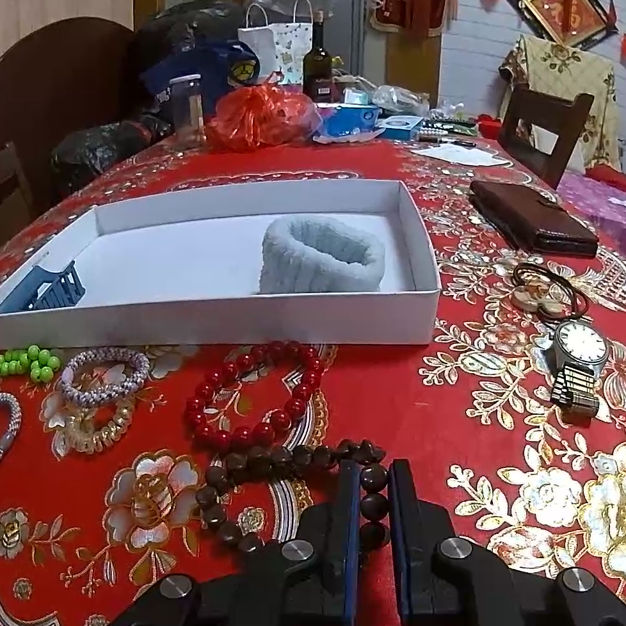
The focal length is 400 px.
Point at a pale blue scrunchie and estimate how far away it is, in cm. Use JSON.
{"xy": [322, 257], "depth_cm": 18.9}
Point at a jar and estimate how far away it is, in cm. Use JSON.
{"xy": [187, 109], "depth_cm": 67.1}
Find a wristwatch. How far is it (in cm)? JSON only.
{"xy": [578, 360], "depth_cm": 19.3}
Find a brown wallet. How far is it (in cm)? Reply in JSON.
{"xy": [532, 214], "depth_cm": 33.9}
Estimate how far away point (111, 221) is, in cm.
34.4
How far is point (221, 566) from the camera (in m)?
0.123
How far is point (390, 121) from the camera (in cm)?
73.4
